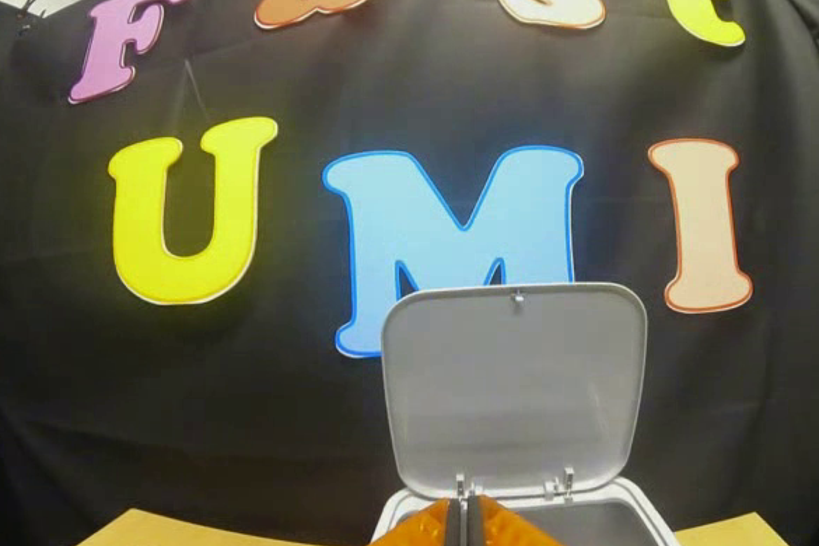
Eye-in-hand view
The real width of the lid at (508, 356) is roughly 18 cm.
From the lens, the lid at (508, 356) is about 30 cm away.
